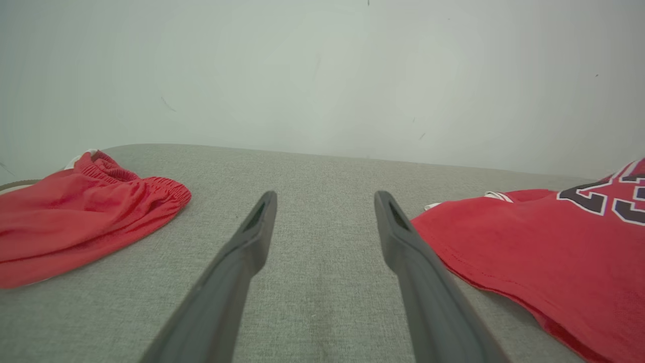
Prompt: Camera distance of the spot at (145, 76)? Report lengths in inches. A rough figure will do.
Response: ~19 in.

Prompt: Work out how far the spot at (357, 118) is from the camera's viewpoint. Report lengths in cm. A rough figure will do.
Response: ~54 cm.

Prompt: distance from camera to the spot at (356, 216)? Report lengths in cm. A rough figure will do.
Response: ~26 cm.

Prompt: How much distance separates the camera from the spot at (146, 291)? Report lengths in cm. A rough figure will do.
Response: ~17 cm.

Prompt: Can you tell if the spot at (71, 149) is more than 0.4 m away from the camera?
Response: Yes.

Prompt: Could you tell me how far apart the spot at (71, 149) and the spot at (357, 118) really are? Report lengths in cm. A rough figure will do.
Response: ~65 cm.

